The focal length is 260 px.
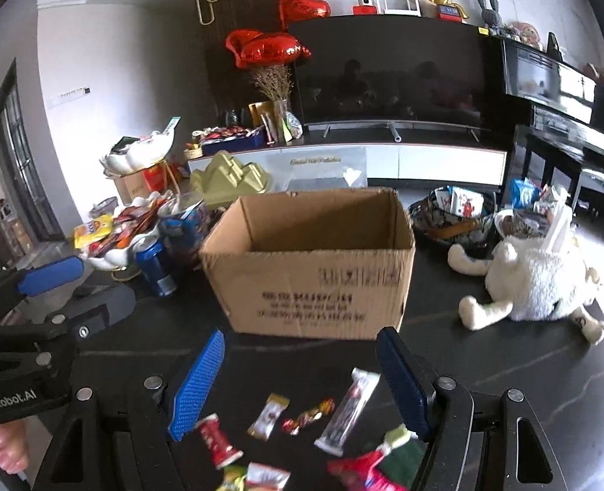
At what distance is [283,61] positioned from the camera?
1.16m

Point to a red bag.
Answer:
(364, 482)

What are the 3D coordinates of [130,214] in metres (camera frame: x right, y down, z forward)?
(-0.430, -0.083, 0.549)

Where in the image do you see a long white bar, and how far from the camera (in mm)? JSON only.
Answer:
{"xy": [349, 410], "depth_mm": 240}

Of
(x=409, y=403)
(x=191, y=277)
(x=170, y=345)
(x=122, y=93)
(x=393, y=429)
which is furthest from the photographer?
(x=122, y=93)

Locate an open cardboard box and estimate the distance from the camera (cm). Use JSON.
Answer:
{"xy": [313, 264], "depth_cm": 26.7}

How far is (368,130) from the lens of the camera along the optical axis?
1.49 meters

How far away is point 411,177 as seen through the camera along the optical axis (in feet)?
4.36

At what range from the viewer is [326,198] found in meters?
0.38

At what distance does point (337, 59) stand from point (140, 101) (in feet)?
6.97

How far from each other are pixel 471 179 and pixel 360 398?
1440mm

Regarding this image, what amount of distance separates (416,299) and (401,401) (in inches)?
12.93

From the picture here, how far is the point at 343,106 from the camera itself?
145.4 cm

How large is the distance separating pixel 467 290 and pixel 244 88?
1.77 meters

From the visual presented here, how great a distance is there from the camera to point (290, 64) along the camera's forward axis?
1.32m

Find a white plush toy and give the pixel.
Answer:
[533, 285]

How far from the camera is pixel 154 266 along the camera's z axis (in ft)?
1.35

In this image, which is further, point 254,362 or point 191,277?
point 191,277

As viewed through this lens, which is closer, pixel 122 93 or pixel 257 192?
pixel 257 192

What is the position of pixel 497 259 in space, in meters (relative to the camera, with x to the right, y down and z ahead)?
(0.308, 0.018, 0.327)

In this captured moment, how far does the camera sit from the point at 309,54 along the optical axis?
1.27 meters
